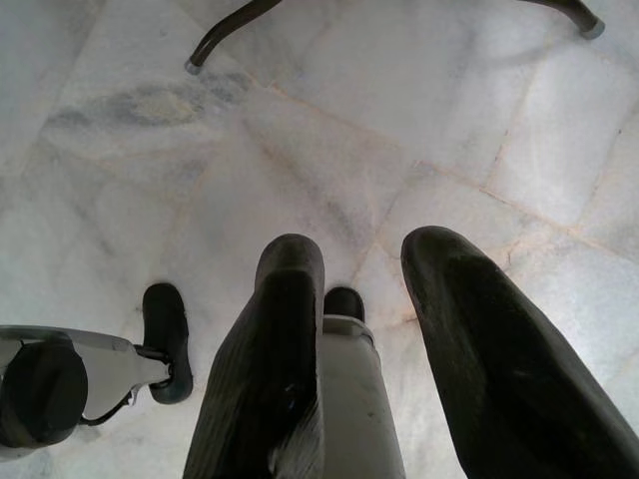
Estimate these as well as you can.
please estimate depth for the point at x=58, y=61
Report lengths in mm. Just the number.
720
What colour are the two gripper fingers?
The two gripper fingers are black.
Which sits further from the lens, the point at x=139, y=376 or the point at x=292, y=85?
point at x=292, y=85
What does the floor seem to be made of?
Marble or a similar stone
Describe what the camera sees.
The camera looks down past two long gripper fingers at a stone floor. Parts of a pale device with dark feet or pads show at the lower left and between the fingers, and two curved dark legs, perhaps from a piece of furniture, come in at the top edge.
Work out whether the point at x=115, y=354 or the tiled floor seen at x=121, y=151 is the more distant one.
tiled floor seen at x=121, y=151
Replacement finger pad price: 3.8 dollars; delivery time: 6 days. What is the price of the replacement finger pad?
The replacement finger pad costs 3.8 dollars.
